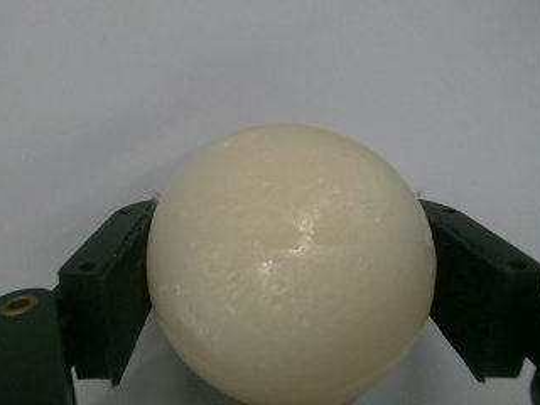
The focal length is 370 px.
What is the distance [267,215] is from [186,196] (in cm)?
1.9

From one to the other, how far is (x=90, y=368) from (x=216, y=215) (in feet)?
0.124

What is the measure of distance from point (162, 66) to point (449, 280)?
12.4 centimetres

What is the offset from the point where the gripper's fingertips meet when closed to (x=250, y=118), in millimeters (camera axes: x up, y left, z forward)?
(38, 9, 20)

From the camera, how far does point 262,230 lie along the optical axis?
7.2 centimetres

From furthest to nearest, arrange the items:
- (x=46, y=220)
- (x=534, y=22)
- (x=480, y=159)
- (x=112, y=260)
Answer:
1. (x=534, y=22)
2. (x=480, y=159)
3. (x=46, y=220)
4. (x=112, y=260)

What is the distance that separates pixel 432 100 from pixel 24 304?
145 mm

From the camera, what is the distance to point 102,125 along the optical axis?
0.423ft

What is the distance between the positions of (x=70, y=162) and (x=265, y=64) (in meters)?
0.082

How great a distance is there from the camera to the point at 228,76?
0.466 ft

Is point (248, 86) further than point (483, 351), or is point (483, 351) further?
point (248, 86)

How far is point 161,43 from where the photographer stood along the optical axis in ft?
0.483

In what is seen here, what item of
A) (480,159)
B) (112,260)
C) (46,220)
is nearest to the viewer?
(112,260)

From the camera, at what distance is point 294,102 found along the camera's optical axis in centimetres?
13.9

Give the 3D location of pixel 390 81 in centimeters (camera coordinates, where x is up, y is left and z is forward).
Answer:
(4.7, -4.7, 14.6)

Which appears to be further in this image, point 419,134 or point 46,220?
point 419,134

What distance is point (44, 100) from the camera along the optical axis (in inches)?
5.20

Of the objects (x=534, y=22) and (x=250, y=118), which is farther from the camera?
(x=534, y=22)

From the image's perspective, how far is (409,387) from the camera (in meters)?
0.102

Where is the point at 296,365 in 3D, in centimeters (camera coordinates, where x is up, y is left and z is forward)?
(-2.9, -0.4, 6.5)

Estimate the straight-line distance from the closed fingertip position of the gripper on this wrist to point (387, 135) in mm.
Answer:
55

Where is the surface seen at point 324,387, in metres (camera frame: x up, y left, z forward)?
(-0.033, -0.010, 0.066)

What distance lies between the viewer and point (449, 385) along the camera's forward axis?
0.335ft

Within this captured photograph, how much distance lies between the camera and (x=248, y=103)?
5.40 inches

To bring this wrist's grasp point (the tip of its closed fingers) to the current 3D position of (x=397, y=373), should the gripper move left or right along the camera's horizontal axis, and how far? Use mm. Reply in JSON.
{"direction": "right", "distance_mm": 33}

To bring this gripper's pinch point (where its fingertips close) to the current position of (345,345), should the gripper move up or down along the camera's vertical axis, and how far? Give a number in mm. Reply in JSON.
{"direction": "down", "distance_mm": 18}
